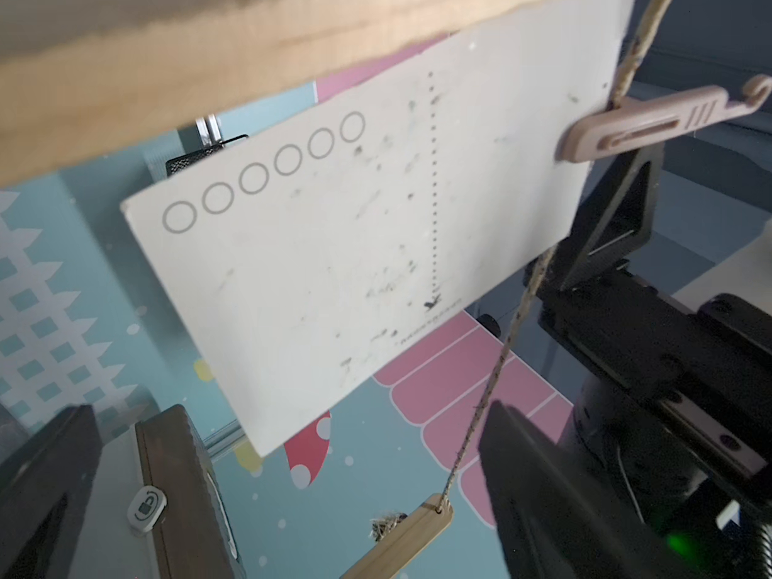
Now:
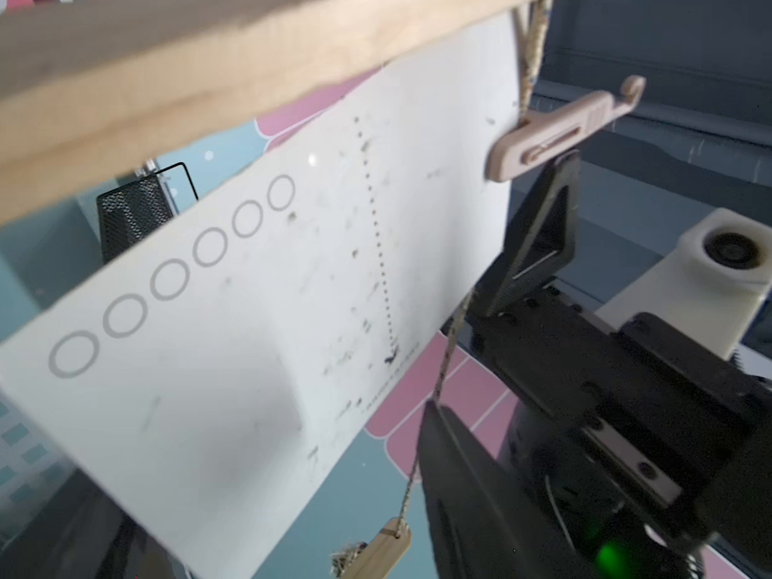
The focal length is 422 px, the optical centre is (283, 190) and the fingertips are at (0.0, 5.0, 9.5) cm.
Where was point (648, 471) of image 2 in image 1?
[731, 443]
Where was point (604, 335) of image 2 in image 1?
[682, 315]
